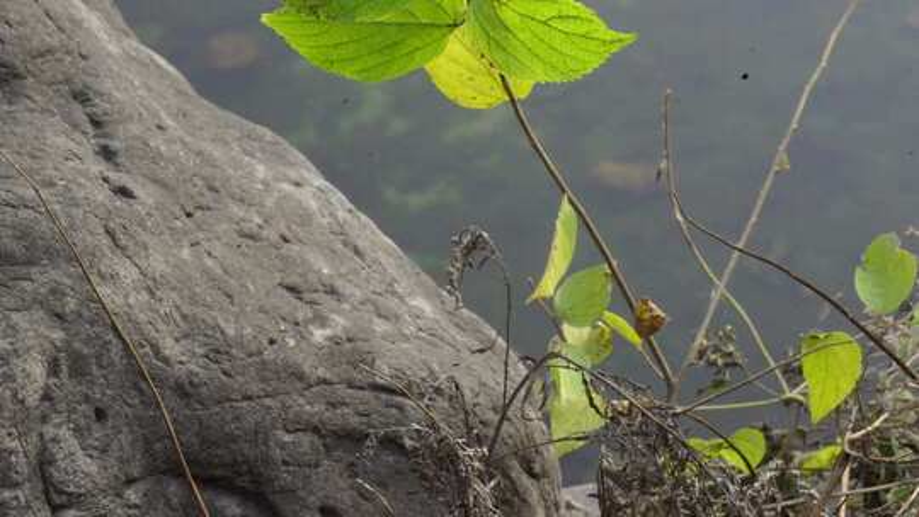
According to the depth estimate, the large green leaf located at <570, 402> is 103 cm from the camera.
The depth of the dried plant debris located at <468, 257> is 98 cm.
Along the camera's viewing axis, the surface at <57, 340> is 92 cm out.
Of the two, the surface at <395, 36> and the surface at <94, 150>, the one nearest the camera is the surface at <395, 36>.
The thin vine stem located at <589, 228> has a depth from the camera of 101 cm.
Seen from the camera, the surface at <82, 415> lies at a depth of 92 cm.
